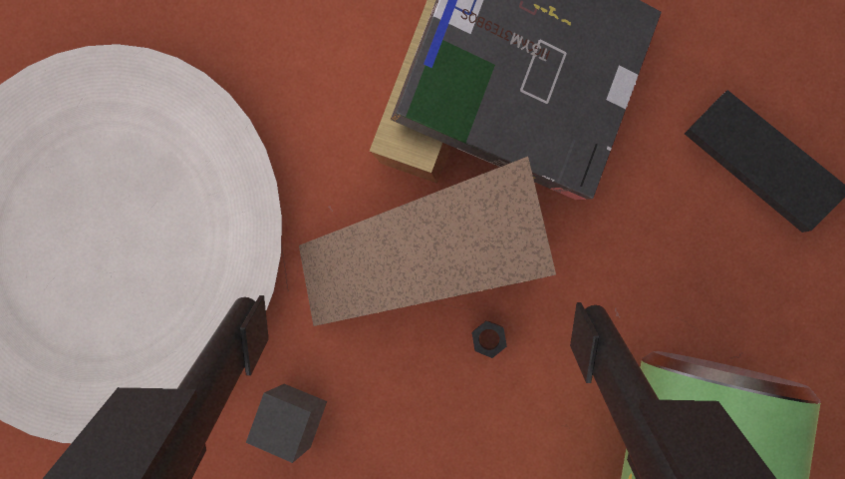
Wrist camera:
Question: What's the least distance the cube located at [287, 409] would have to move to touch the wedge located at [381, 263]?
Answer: 0.034 m

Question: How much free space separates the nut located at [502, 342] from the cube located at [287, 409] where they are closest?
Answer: 0.083 m

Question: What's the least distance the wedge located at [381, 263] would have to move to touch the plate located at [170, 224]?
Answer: 0.014 m

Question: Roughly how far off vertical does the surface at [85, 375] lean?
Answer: 70°

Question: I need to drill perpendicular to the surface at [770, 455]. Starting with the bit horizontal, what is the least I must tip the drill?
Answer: 78°

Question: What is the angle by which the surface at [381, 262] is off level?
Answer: 34°

